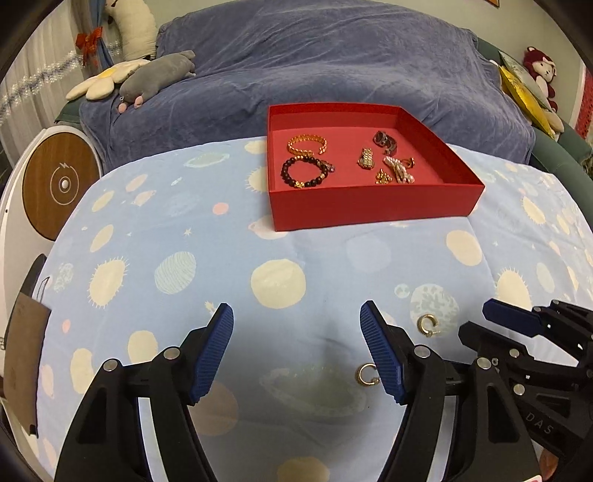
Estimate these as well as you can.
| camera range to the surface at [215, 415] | 4.8in |
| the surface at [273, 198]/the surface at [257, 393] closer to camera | The surface at [257, 393] |
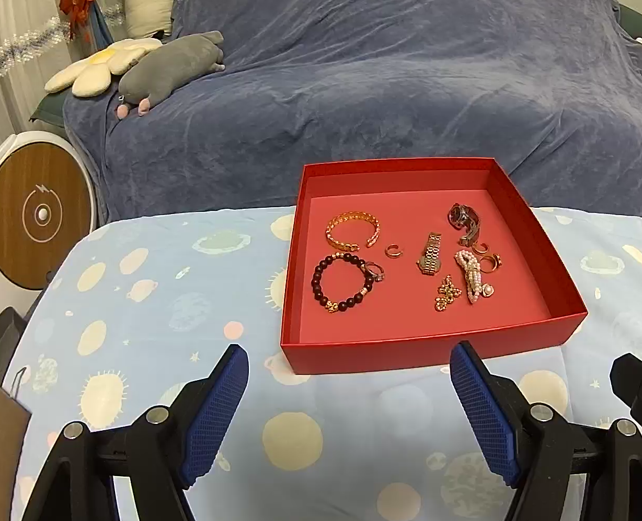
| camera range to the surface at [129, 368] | 10.5in |
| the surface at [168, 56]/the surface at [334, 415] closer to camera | The surface at [334, 415] |
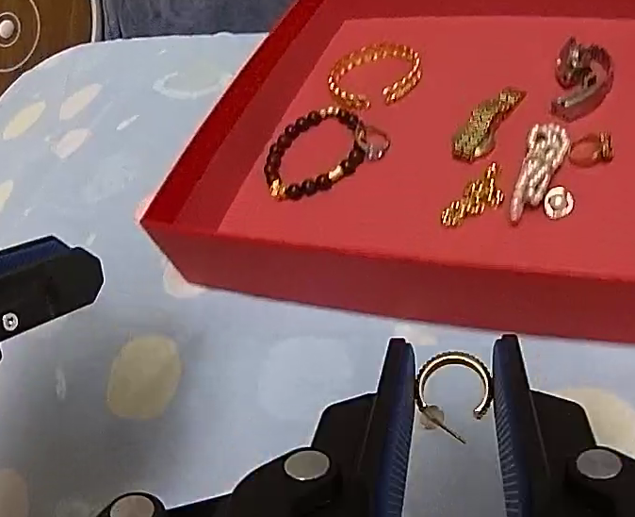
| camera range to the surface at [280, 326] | 10.4in |
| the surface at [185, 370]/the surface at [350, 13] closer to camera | The surface at [185, 370] |
